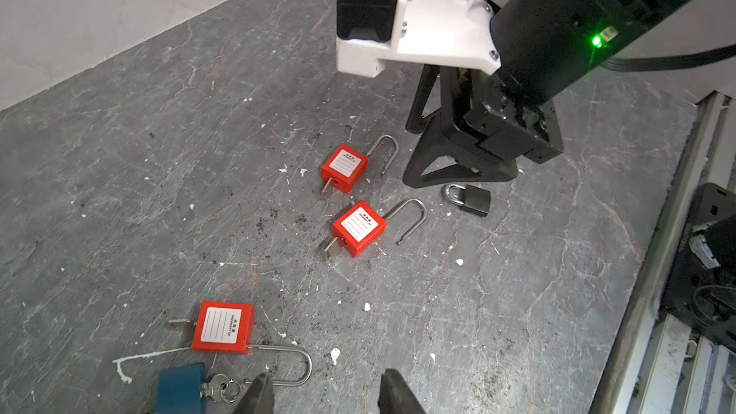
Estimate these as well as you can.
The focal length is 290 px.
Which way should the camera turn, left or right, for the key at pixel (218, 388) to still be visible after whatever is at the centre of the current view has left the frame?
Left
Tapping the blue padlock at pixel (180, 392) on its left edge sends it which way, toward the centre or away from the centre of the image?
Toward the centre
